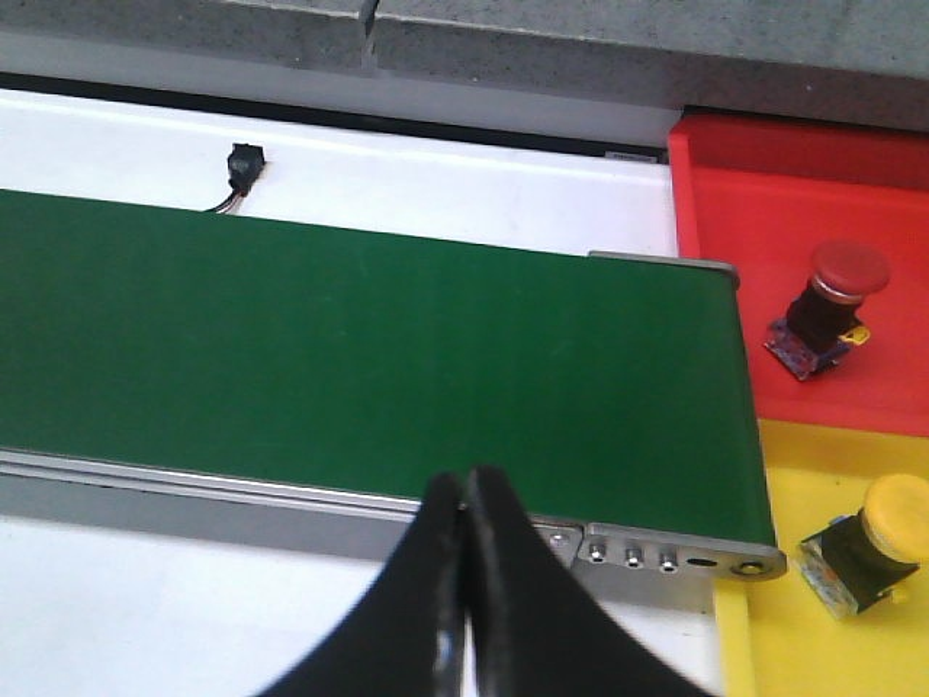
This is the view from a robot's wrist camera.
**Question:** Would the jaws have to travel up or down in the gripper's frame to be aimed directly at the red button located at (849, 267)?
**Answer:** down

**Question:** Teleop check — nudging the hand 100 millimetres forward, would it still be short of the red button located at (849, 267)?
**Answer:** yep

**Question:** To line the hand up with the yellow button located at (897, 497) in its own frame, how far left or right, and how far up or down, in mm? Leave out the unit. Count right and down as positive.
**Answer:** [+173, +94]

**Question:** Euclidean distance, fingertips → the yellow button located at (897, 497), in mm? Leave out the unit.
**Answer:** 250

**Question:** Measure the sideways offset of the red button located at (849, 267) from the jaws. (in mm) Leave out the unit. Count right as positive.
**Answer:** +193

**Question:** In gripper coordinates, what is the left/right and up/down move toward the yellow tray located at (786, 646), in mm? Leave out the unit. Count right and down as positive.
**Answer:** [+142, +175]

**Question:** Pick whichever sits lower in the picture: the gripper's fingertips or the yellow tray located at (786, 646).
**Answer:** the yellow tray located at (786, 646)

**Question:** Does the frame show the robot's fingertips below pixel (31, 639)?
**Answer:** nope

